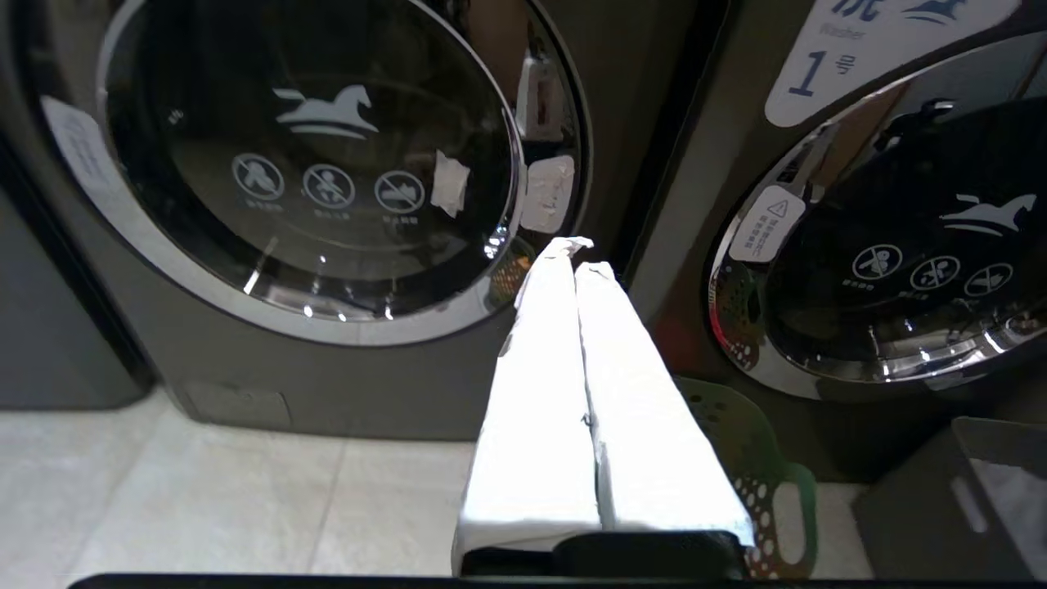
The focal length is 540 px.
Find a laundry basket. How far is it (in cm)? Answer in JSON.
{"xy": [729, 415], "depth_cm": 80.6}
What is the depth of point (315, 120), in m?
0.53
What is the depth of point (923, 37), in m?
0.43
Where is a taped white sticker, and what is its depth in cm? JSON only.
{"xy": [775, 211], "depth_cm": 56.8}
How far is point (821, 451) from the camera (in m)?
0.94
